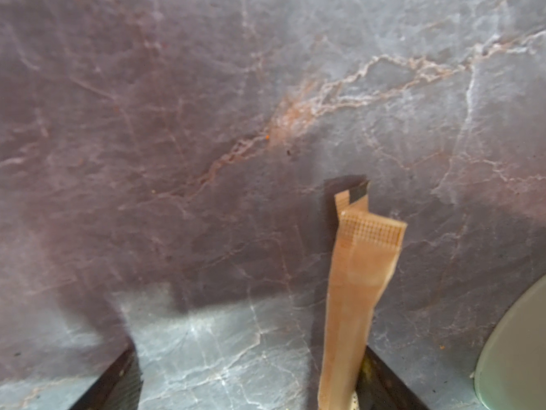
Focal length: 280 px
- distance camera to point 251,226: 8.8 cm.
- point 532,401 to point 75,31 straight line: 20.8 cm.
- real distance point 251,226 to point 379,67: 5.7 cm.
